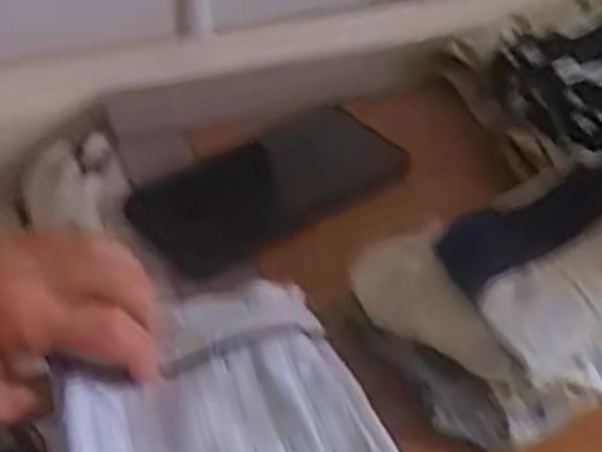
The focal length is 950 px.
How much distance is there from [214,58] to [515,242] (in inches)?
11.01

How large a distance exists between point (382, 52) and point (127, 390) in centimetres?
33.9

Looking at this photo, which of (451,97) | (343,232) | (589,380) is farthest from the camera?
(451,97)

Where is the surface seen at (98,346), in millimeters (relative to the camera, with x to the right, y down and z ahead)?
(-84, 50, 401)

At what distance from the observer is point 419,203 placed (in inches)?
22.70

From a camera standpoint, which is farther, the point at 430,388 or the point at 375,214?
the point at 375,214

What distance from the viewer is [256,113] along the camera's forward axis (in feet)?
2.049

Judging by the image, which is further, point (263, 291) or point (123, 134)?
point (123, 134)

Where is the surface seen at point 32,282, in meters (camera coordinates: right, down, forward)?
(-0.111, 0.023, 0.398)

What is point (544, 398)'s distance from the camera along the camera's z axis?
0.433 metres

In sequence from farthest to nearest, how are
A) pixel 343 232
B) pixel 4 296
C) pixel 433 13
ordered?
pixel 433 13, pixel 343 232, pixel 4 296

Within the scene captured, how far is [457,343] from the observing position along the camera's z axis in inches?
17.07

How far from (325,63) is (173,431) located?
33.2 cm

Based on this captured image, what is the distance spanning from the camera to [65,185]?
22.24 inches

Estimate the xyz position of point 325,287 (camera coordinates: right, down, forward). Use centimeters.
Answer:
(1.5, 3.6, 55.3)

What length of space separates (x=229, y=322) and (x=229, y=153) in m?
0.170

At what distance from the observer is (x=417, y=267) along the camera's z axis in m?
0.440

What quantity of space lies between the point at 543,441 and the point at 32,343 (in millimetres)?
230

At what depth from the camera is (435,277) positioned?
437 millimetres

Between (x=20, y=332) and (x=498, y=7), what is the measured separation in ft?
1.593

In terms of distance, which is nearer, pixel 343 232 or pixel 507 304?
pixel 507 304

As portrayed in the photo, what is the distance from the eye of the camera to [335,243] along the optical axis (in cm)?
55.2

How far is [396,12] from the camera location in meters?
0.721
